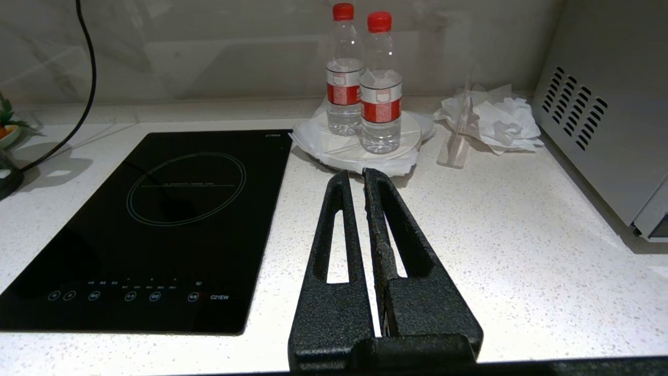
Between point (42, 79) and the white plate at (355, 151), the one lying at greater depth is point (42, 79).
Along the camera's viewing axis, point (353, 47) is 53 cm out.
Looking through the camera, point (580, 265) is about 40 cm away.
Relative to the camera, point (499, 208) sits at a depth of 48 cm.
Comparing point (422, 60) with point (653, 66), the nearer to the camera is point (653, 66).
